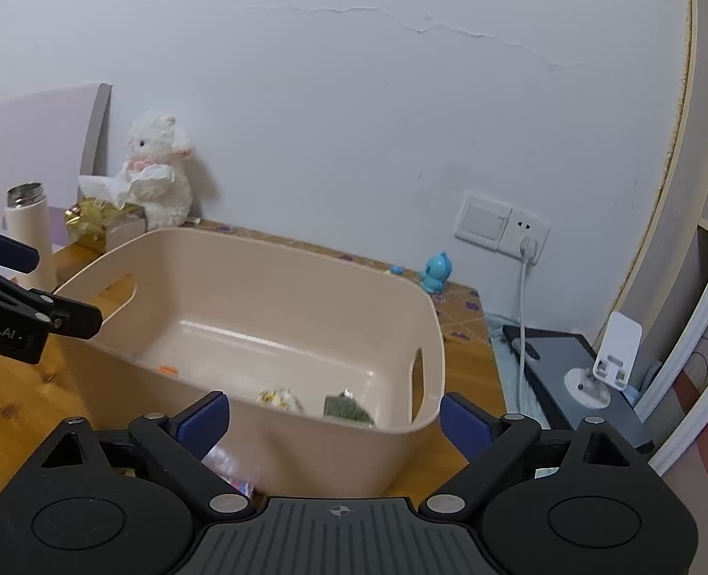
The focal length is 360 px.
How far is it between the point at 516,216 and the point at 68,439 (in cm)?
69.3

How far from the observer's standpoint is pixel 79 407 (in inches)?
10.35

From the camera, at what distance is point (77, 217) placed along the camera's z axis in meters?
0.517

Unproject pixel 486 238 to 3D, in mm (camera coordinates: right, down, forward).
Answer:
(245, -93, 654)

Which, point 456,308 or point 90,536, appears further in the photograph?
point 456,308

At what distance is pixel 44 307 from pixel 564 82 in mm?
741

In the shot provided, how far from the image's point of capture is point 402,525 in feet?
0.167

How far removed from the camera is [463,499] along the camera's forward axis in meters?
0.057

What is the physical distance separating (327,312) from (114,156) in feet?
2.272

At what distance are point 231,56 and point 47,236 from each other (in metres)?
0.457

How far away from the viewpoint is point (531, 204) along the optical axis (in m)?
0.616

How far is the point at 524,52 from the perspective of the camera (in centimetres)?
49.7

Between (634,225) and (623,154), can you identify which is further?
(634,225)

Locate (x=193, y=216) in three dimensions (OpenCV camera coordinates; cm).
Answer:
(-33.6, -15.4, 72.0)

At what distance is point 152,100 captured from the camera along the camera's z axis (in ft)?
2.043

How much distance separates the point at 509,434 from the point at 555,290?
0.703 meters

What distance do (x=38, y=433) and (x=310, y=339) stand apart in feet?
1.000

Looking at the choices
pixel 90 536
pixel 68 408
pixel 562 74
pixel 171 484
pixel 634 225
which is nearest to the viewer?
pixel 90 536

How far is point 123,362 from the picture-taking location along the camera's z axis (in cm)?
18.5

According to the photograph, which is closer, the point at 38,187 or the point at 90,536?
the point at 90,536

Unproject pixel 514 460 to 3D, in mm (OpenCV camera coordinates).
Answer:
(36, 37, 70)

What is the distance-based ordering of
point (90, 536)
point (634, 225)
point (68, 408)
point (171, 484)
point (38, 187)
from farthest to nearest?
1. point (634, 225)
2. point (38, 187)
3. point (68, 408)
4. point (171, 484)
5. point (90, 536)

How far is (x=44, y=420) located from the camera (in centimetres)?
23.5
